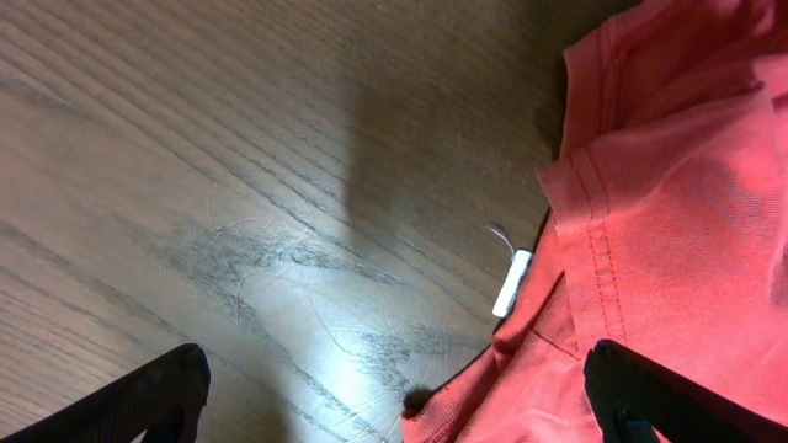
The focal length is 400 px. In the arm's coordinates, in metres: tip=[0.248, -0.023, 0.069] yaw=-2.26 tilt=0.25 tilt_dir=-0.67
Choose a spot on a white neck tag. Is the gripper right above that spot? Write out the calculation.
White neck tag: at (510, 283)
Going straight down, the gripper lands at: (395, 261)
Error right in the picture ≈ 0.050 m
Error up in the picture ≈ -0.009 m
Picture right, in the arm's axes = (cos(yaw), sin(yaw)) = (cos(-2.26), sin(-2.26)) = (-0.636, -0.772)
Picture up, in the arm's axes = (-sin(yaw), cos(yaw)) = (0.772, -0.636)
Move = error right × picture right + error up × picture up = 0.050 × (-0.636, -0.772) + (-0.009) × (0.772, -0.636) = (-0.039, -0.033) m
Target = tip + move = (0.248, -0.023) + (-0.039, -0.033) = (0.209, -0.056) m
Distance to move = √((-0.039)² + (-0.033)²) = 0.051 m
Lined up (within 0.02 m)? 0.051 ≥ 0.02, so no
